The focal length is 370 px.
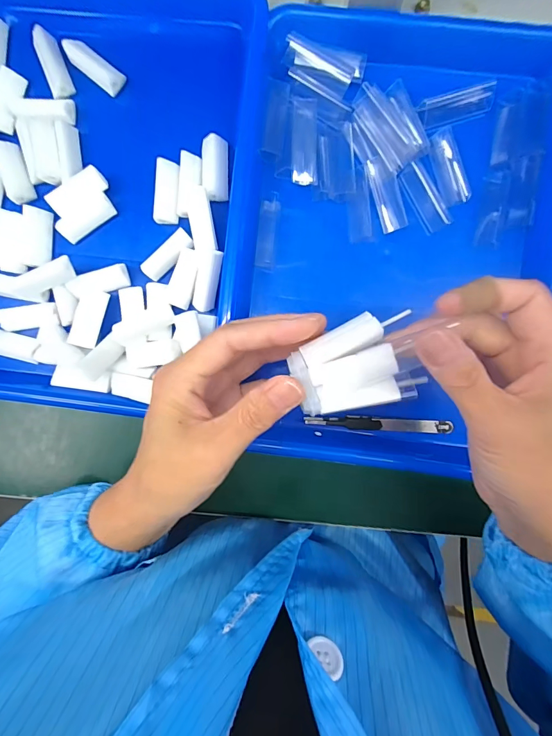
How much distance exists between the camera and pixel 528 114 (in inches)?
10.98

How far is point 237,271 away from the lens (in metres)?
0.273

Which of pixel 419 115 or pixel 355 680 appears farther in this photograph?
pixel 419 115

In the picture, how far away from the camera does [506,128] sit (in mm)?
283

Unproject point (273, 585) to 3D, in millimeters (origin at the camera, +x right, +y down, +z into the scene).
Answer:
(-1, 122, 205)

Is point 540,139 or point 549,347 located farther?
point 540,139

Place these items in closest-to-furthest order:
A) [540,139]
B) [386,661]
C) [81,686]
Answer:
[81,686] < [386,661] < [540,139]

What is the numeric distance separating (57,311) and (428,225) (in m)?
0.305

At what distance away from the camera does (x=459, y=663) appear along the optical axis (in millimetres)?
219

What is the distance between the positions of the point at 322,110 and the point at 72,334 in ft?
0.850

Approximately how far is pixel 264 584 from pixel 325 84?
13.74 inches

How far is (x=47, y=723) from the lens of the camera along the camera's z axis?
144mm

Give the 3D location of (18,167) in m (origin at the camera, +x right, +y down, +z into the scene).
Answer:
(-0.207, -0.160, 0.293)

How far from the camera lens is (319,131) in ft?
0.939

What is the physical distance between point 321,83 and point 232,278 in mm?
165

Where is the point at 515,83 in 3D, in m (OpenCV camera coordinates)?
(0.182, -0.216, 0.277)

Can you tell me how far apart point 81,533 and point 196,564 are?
0.229 feet

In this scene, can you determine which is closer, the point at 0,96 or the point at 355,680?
the point at 355,680

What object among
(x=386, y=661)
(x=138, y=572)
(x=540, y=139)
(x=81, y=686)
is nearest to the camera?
(x=81, y=686)

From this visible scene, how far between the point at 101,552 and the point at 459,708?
0.681 ft

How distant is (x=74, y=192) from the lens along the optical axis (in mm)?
286

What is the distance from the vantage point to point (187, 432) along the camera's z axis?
7.61 inches

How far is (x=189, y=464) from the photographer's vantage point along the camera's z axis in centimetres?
19.2
